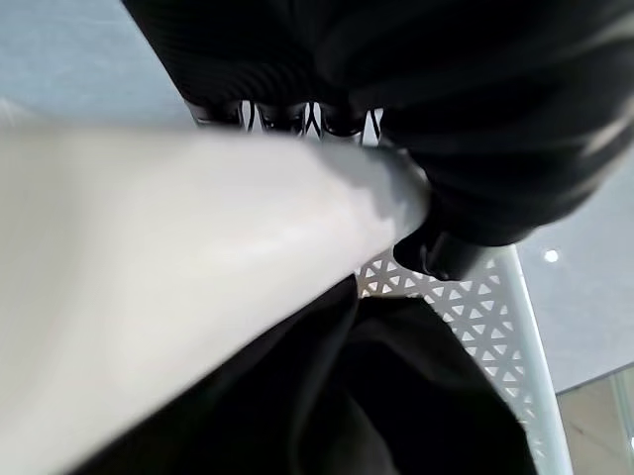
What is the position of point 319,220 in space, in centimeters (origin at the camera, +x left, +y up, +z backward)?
(0.1, 1.0, -9.1)

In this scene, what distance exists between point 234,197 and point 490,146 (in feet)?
0.20

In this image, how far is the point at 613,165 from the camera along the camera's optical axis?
2.66 inches

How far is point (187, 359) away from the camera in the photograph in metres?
0.07

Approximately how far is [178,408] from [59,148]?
0.06 metres

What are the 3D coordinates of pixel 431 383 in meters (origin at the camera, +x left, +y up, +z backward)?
(-0.046, -0.055, -0.133)

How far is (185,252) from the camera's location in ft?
0.23

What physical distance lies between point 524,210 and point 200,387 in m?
0.10

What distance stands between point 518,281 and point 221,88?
0.599ft

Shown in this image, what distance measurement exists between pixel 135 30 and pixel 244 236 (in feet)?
2.65

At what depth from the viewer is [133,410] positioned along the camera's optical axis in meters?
0.07

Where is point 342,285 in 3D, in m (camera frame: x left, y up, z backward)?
(-0.007, -0.012, -0.123)

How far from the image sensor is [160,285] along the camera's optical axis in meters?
0.07

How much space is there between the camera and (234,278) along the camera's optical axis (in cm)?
7.7

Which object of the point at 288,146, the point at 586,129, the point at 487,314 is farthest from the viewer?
the point at 487,314

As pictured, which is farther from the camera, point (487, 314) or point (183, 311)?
point (487, 314)

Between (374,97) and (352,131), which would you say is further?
(352,131)

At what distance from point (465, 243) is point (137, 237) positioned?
0.09 meters

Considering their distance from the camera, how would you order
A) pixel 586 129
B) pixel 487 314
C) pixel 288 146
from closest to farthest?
pixel 586 129 → pixel 288 146 → pixel 487 314

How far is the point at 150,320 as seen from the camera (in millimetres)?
65

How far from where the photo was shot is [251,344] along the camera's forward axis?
0.320 feet

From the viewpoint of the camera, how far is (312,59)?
73mm

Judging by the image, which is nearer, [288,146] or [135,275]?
[135,275]
